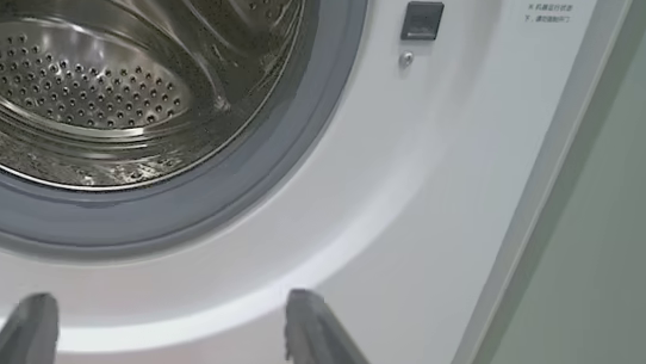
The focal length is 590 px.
Distance from the surface at (184, 23) to the surface at (597, 98)?
Options: 0.442m | 1.061m | 0.285m | 0.685m
=> 0.442m
Is it the surface at (159, 233) or the surface at (184, 23) that's farther from the camera?
Options: the surface at (159, 233) | the surface at (184, 23)
=> the surface at (184, 23)
If you measured from the camera, would the surface at (571, 260) or the surface at (293, 59) be closer?
Options: the surface at (571, 260) | the surface at (293, 59)
=> the surface at (293, 59)
What is the distance between the surface at (321, 228) and the surface at (159, 233), measured point to point?
Options: 0.043m | 0.197m | 0.118m | 0.071m
=> 0.118m
Based on this photo, what's the distance between the surface at (571, 260) and the surface at (293, 59)?
Options: 0.130m | 0.278m | 0.596m
=> 0.278m
What is the depth value of the surface at (597, 98)?
Options: 0.434m | 0.868m
=> 0.434m
